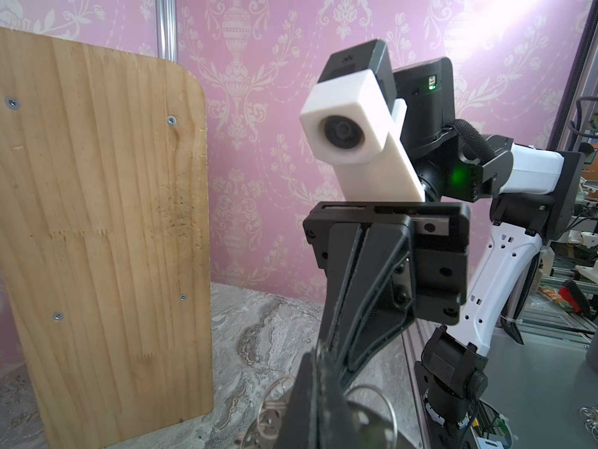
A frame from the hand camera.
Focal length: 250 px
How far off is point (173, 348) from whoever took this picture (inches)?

Approximately 14.8in

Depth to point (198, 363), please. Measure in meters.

Approximately 0.397m

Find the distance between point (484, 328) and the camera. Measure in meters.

Approximately 0.366m

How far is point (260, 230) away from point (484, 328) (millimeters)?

Approximately 603mm

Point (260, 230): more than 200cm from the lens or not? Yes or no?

No

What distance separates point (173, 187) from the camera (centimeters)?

Approximately 31.7cm

